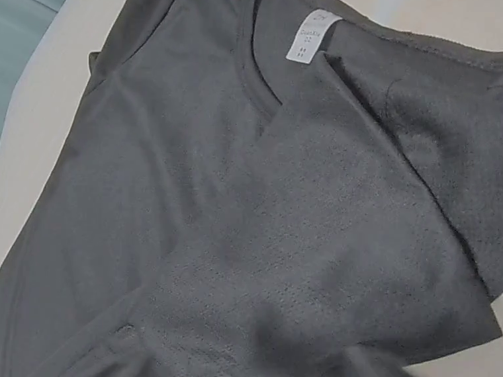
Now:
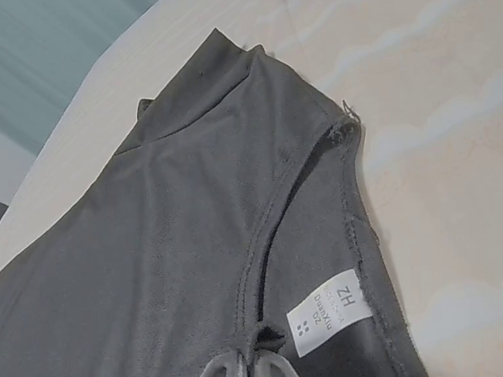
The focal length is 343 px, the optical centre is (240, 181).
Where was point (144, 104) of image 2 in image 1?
[94, 56]
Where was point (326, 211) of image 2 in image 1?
[284, 5]
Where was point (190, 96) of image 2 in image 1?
[138, 24]
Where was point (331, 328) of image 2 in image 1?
[319, 35]
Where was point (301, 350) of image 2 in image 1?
[306, 61]
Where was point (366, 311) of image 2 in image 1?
[335, 17]
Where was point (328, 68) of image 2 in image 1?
out of view
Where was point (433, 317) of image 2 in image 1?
[380, 5]
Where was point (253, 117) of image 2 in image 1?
[202, 0]
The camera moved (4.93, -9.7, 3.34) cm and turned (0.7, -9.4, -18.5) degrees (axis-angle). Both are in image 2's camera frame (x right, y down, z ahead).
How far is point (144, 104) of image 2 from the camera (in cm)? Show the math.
Same point in image 1: (94, 56)
Lens distortion: too large to triangulate
Depth by eye ≈ 36.2 cm
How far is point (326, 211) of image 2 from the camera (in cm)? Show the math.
Same point in image 1: (284, 5)
Lens distortion: too large to triangulate
Depth by eye ≈ 14.8 cm
